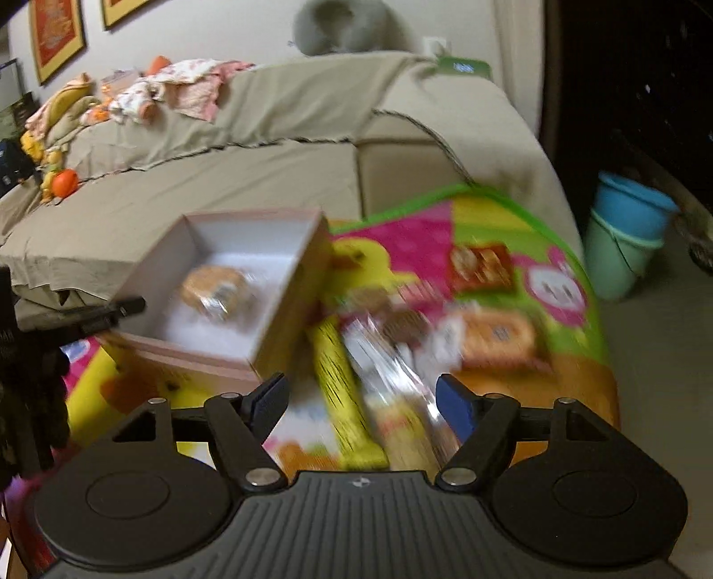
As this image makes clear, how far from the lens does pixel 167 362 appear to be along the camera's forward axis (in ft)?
0.780

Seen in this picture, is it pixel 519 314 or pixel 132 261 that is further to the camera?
pixel 132 261

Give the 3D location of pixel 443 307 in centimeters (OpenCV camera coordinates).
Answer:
(8.2, 0.5, 32.6)

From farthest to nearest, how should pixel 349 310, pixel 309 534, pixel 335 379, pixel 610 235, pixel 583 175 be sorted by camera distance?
pixel 610 235 > pixel 583 175 > pixel 349 310 > pixel 335 379 > pixel 309 534

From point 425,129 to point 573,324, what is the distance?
0.291 m

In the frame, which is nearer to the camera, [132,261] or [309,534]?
[309,534]

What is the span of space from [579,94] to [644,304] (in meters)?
0.970

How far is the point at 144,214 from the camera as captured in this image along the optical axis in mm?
758

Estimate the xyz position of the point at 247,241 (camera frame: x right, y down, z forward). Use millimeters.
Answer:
(-143, -77, 398)

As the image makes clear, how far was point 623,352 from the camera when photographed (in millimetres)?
896

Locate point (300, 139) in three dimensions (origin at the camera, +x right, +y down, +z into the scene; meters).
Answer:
(-0.204, -0.538, 0.995)

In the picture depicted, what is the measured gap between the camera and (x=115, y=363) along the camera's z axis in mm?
303

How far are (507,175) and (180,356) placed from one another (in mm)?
407

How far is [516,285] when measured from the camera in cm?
34.2

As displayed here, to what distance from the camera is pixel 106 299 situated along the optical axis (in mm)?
814

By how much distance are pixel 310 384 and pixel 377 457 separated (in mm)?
95

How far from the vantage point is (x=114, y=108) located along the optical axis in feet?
3.190

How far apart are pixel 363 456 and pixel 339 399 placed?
5.0cm

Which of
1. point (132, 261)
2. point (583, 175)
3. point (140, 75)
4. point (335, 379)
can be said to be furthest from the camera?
point (140, 75)

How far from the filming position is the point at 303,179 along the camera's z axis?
755mm

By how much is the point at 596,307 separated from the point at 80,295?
139.1 centimetres

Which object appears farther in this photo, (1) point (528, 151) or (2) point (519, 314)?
(1) point (528, 151)

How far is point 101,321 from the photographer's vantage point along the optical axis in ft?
0.768
